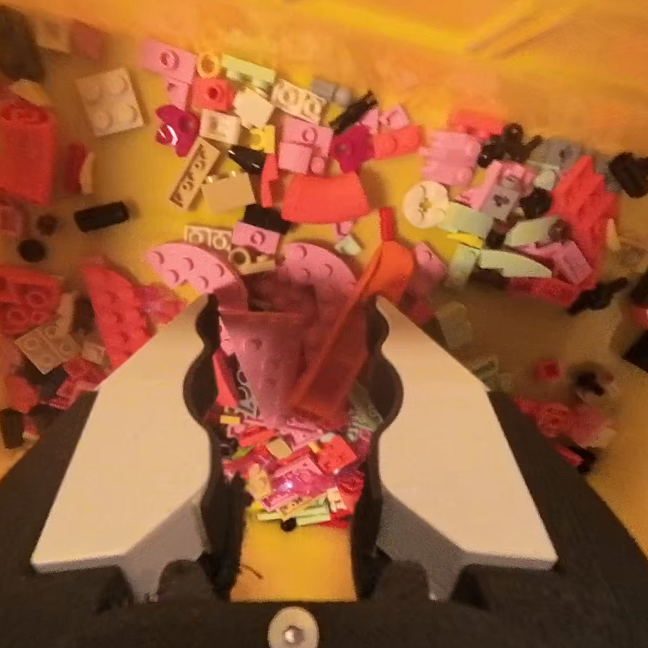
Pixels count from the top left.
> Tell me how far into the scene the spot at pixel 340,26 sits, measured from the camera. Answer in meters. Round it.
Approx. 0.10 m
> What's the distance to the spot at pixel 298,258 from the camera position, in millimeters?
Approx. 152 mm
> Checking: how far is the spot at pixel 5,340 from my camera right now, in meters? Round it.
Approx. 0.15 m
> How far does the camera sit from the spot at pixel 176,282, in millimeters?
Approx. 150 mm
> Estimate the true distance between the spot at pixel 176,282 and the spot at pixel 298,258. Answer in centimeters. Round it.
Approx. 4 cm
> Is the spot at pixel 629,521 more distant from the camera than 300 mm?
Nope
